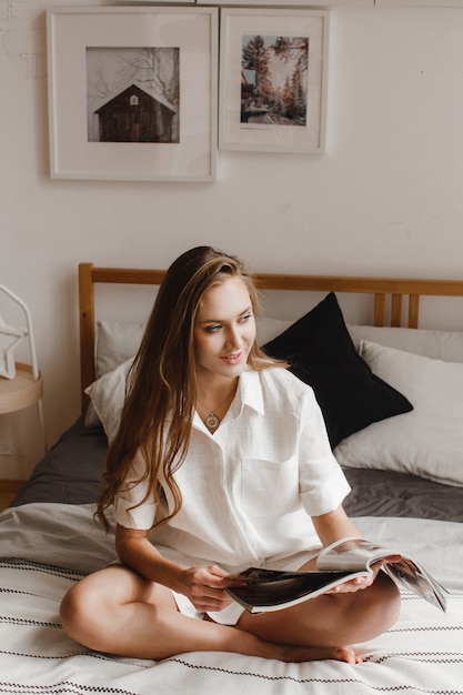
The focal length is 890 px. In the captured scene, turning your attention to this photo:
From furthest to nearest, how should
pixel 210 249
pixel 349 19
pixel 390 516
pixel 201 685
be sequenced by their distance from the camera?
pixel 349 19 → pixel 390 516 → pixel 210 249 → pixel 201 685

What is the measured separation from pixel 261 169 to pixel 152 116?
1.20 ft

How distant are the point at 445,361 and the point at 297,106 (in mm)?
869

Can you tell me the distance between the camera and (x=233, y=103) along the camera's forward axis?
2.65m

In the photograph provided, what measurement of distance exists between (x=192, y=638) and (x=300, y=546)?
0.26m

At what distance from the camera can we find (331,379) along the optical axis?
235 cm

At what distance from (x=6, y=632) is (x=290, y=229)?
1.63m

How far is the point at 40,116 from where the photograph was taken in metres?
2.75

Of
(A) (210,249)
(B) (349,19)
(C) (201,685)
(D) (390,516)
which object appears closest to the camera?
(C) (201,685)

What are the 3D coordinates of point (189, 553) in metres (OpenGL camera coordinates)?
(-0.07, -0.37, -1.58)

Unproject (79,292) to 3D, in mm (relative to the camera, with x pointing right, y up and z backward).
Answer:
(-476, 172, -2787)

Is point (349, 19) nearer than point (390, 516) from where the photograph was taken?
No

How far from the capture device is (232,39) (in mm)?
2609

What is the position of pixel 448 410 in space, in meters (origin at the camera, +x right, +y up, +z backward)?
(0.56, -0.16, -2.30)

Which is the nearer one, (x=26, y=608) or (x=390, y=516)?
(x=26, y=608)

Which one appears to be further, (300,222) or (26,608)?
(300,222)

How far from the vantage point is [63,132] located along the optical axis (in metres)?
2.73

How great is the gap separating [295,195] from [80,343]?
82cm

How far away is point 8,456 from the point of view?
2.98 meters

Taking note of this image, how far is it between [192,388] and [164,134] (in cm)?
138

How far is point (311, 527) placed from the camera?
1620 mm

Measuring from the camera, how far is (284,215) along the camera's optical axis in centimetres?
274

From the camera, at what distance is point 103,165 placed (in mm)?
2738
